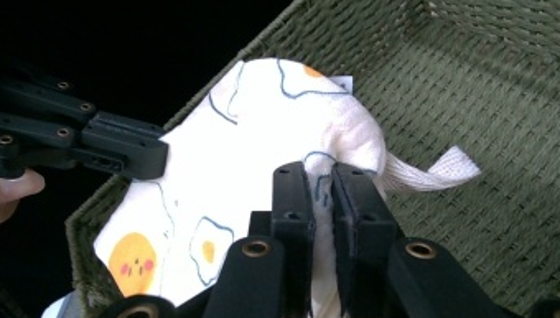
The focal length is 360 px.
| depth of the spot at pixel (308, 114) | 6 in |
| depth reading for the spot at pixel (503, 32) | 12 in |
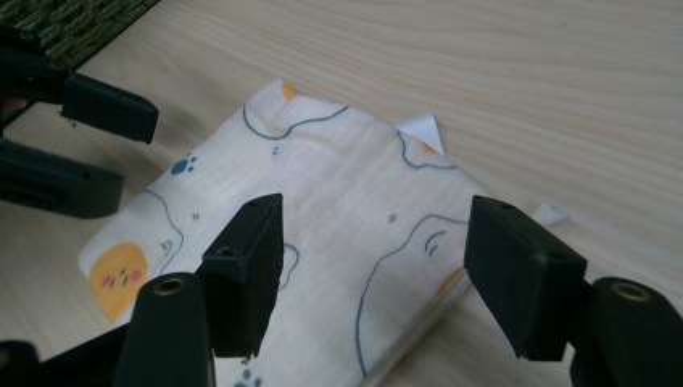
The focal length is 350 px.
| depth of the cloth at (337, 186) | 6 in |
| depth reading for the spot at pixel (281, 16) | 10 in |
